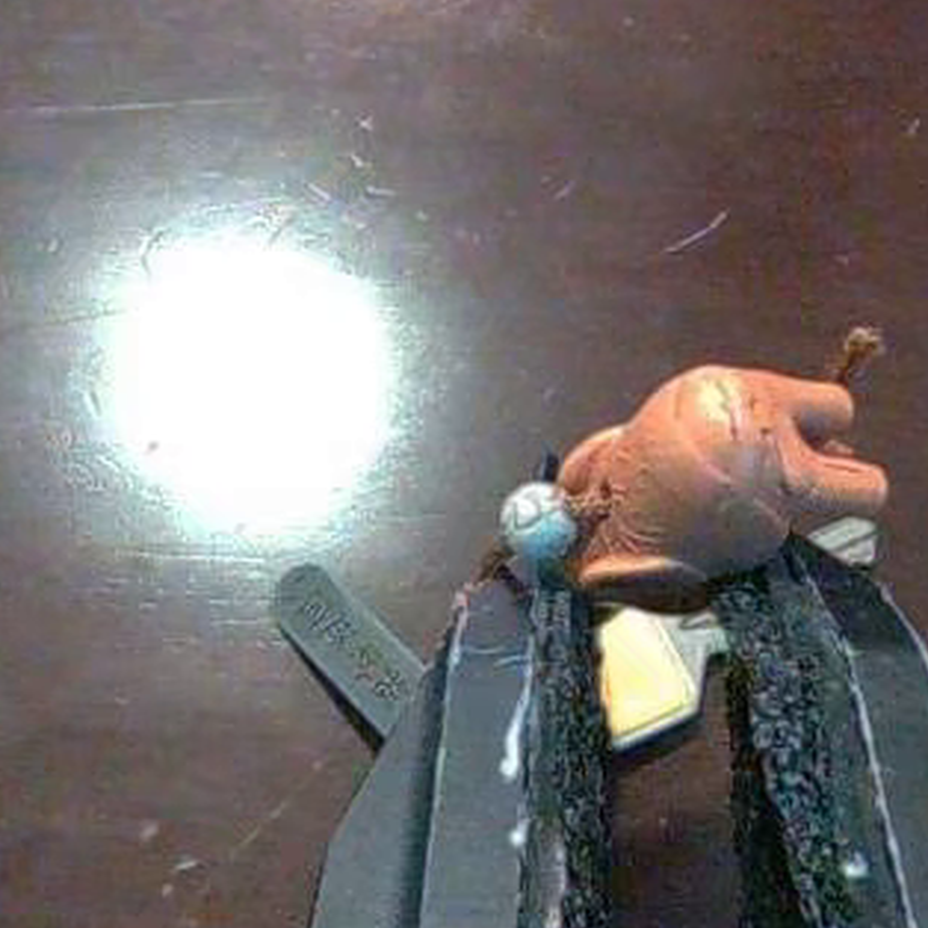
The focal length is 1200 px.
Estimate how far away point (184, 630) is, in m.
0.132
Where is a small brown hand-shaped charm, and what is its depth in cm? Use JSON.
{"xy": [731, 462], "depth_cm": 8.5}
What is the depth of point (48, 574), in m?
0.133
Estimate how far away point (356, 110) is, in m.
0.166
